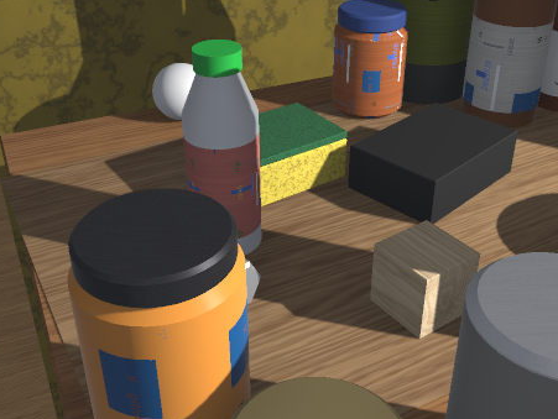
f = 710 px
Roughly how much farther back than the point at [228, 58] is the point at [335, 61]? I need it in cm.
The difference in camera distance, the point at [335, 61] minus the point at [228, 58], is 23.1 centimetres.
dist the point at [228, 58] to the box seen at [431, 161]? I need it in cm.
The 3D distance between the point at [228, 58] and the box seen at [431, 161] comes to 17.9 centimetres.
The point at [291, 194] or the point at [234, 271], farther from camera?
Seen from the camera, of the point at [291, 194] and the point at [234, 271] the further one is the point at [291, 194].
